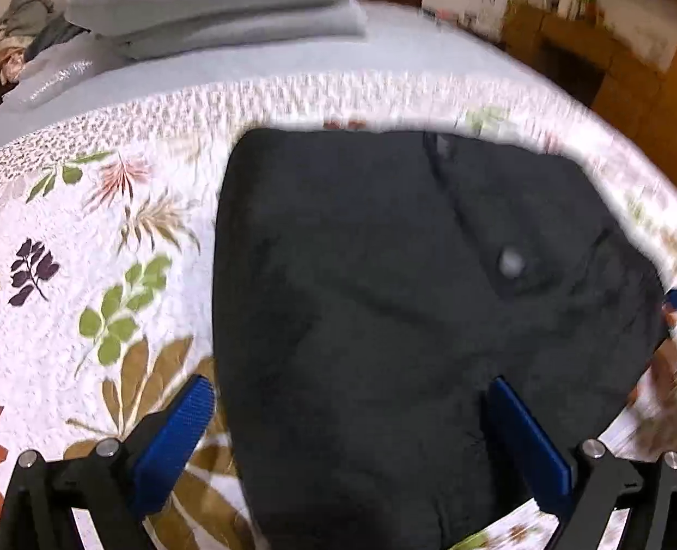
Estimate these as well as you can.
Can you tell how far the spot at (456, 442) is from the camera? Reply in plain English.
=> The range from the camera to the spot at (456, 442) is 9.8 cm.
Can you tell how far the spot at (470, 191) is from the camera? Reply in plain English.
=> The range from the camera to the spot at (470, 191) is 18.0 cm.
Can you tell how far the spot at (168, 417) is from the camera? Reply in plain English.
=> The range from the camera to the spot at (168, 417) is 7.9 cm.
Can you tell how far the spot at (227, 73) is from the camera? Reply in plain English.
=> The range from the camera to the spot at (227, 73) is 51.2 cm.
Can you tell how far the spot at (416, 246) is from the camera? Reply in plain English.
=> The range from the camera to the spot at (416, 246) is 15.3 cm.
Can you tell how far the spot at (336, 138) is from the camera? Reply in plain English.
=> The range from the camera to the spot at (336, 138) is 19.3 cm.
